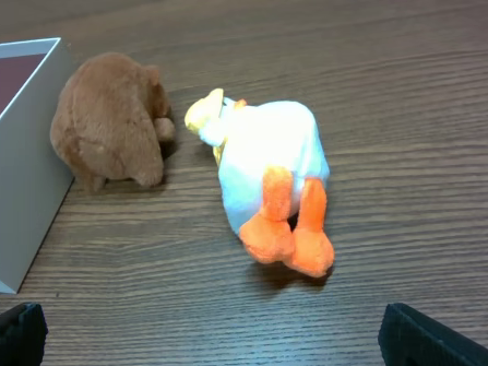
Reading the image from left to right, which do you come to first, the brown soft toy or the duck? the brown soft toy
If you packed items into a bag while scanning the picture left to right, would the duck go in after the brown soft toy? yes
